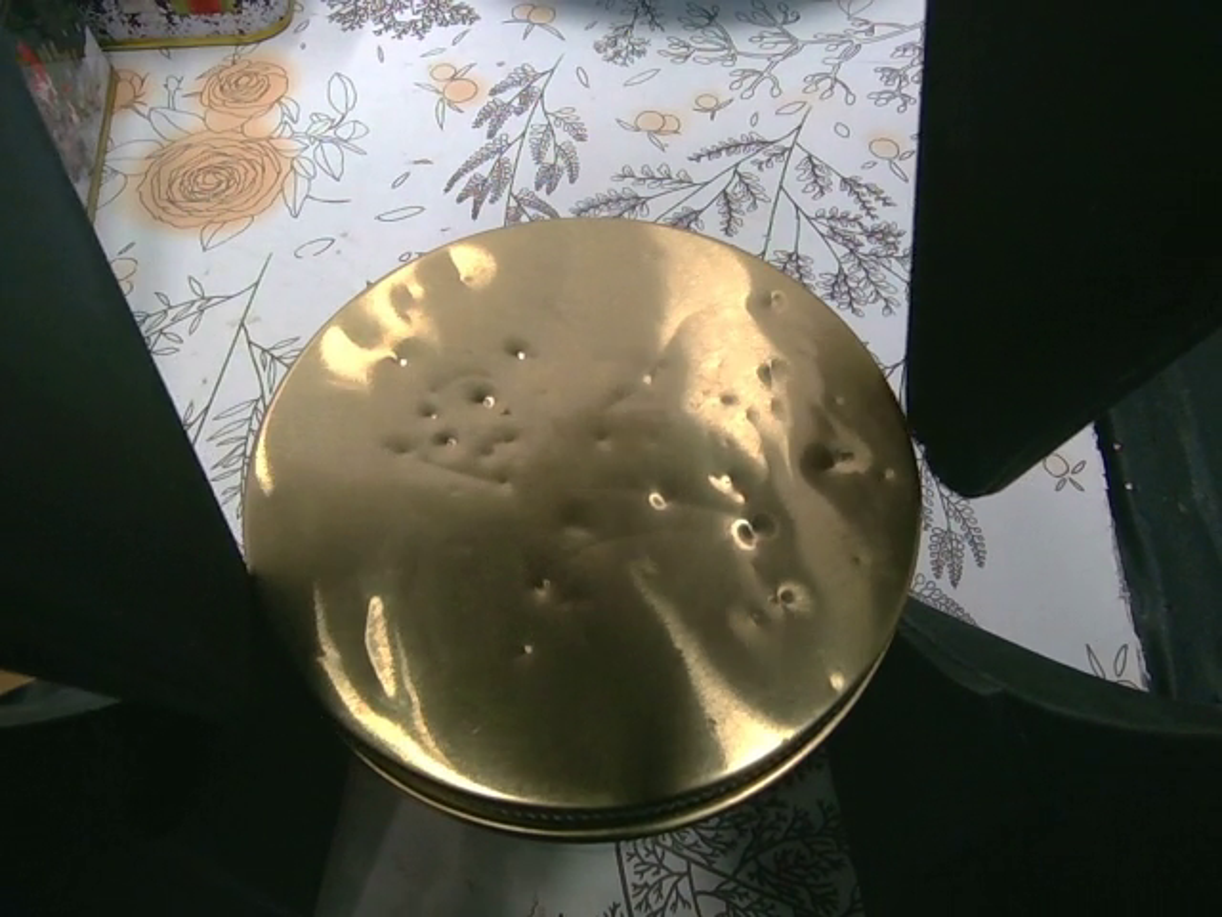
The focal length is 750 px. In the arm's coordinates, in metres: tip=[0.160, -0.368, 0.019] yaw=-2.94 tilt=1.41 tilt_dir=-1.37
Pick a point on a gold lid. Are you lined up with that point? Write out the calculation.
Gold lid: at (583, 491)
Going straight down, the gripper lands at: (589, 556)
Gap right in the image: about -0.001 m
Gap up in the image: about -0.018 m (measured in the arm's xy plane; from this camera angle, the point appears above the landing spot)
Image right, in the arm's axes = (cos(yaw), sin(yaw)) = (cos(-2.94), sin(-2.94)) = (-0.980, -0.200)
Image up, in the arm's axes = (-sin(yaw), cos(yaw)) = (0.200, -0.980)
Move = gap right * image right + gap up * image up = -0.001 * (-0.980, -0.200) + (-0.018) * (0.200, -0.980) = (-0.003, 0.018) m
Target = tip + move = (0.160, -0.368) + (-0.003, 0.018) = (0.157, -0.350) m
Length of the move = sqrt((-0.003)^2 + 0.018^2) = 0.018 m
Lined up (within 0.02 m)? 0.018 < 0.02, so yes
